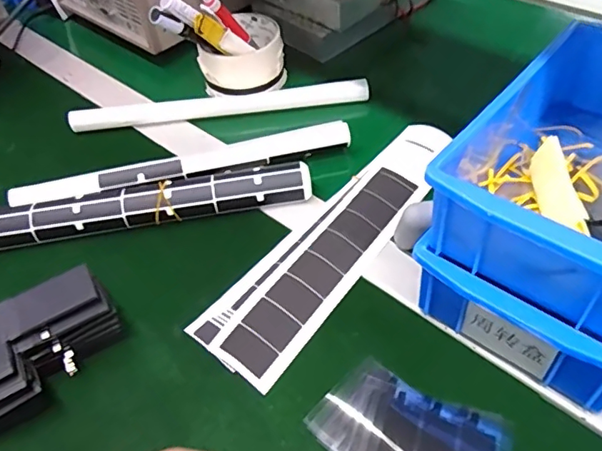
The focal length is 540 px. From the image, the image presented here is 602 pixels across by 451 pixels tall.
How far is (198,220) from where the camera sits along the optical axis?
0.440 m

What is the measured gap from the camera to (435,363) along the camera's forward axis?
1.129ft

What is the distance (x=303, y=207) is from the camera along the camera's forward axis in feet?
1.432

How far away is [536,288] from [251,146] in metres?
0.272

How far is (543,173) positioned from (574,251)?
10.4 centimetres

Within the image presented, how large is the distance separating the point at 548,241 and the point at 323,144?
0.851ft

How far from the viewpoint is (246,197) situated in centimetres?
43.0

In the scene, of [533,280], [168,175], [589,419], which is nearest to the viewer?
[533,280]

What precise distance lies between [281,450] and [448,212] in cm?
16.6

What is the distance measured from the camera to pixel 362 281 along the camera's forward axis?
0.387 meters

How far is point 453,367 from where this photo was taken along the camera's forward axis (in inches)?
13.44

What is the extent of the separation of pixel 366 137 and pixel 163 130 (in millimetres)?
206

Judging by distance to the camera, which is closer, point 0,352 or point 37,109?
point 0,352

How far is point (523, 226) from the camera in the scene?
249 mm

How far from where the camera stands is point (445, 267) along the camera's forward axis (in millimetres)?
313

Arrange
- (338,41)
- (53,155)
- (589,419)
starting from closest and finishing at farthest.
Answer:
(589,419) < (53,155) < (338,41)

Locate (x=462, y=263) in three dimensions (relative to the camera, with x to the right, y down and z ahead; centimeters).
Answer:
(9.2, 2.2, 30.7)

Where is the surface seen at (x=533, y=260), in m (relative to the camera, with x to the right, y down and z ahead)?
(0.117, 0.018, 0.271)

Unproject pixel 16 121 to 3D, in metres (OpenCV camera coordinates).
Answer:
(-0.295, -0.108, 0.552)

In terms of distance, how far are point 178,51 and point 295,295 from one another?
38.4cm

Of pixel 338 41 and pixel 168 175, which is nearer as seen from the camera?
pixel 168 175

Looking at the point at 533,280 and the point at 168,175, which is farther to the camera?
the point at 168,175

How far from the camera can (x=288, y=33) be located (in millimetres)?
614
